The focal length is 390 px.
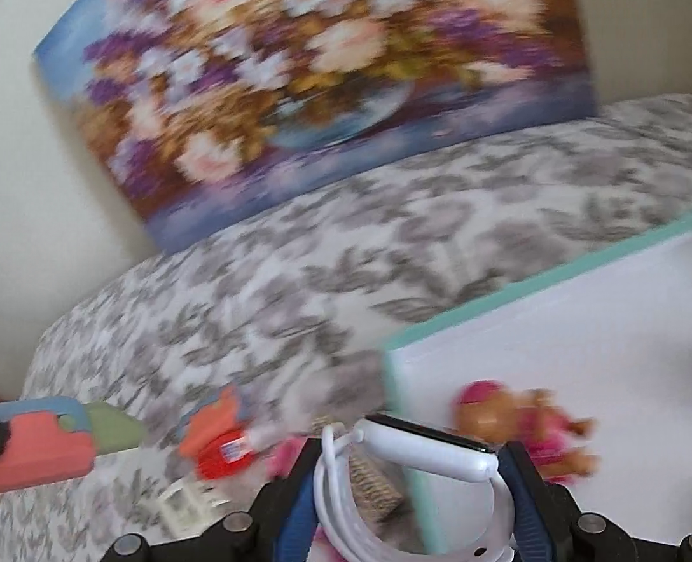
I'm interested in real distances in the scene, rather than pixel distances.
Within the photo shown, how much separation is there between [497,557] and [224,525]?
7.4 cm

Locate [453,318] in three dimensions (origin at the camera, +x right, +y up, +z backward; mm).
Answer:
(66, -23, -235)

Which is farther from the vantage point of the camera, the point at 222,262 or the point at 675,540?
the point at 222,262

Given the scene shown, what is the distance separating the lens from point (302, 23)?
0.34 meters

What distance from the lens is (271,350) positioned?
32.3 cm

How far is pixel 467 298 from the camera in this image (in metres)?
0.27

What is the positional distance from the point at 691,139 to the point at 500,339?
0.33 metres

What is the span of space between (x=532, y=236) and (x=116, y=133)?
1.602 ft

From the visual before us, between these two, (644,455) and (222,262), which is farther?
(222,262)

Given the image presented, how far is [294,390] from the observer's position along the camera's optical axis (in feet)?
0.94

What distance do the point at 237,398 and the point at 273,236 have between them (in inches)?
7.78

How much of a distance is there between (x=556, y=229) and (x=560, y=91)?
0.19 meters

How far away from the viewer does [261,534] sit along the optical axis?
0.07m

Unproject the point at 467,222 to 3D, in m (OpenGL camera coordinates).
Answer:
(0.101, 0.051, -0.318)

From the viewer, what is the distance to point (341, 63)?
14.20 inches

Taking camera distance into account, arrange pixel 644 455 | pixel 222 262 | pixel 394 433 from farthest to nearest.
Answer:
pixel 222 262 > pixel 644 455 > pixel 394 433

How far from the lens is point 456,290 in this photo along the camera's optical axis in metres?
0.28

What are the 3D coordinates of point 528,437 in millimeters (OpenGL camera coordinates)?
(87, -75, -163)

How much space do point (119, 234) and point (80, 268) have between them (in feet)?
0.46

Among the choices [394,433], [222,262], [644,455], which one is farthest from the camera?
[222,262]

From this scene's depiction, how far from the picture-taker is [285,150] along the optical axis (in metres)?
0.43

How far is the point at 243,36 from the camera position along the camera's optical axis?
346 mm

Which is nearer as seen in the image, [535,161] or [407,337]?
[407,337]
